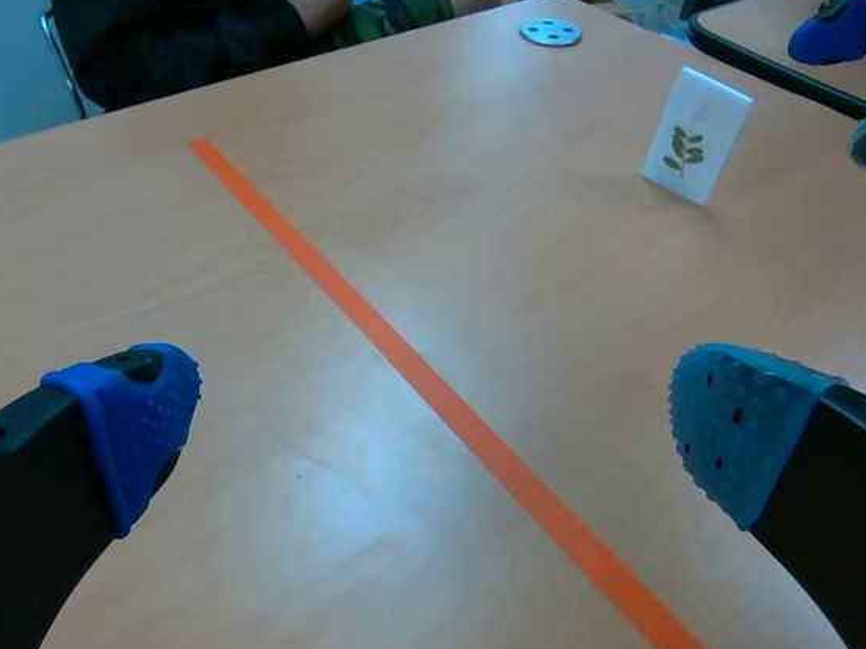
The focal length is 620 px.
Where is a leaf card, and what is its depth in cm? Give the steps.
Position in the image: (695, 134)
Opposite edges: (668, 190), (719, 81)
Size in the image = √((719 - 668)² + (190 - 81)²) = 120 px
True size ≈ 9.3 cm
Depth = focal length × true size / size in the image = 620 × 9.3 / 120 = 48.0 cm
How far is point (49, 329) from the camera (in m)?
0.396
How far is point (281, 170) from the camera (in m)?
0.517
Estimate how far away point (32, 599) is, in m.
0.076
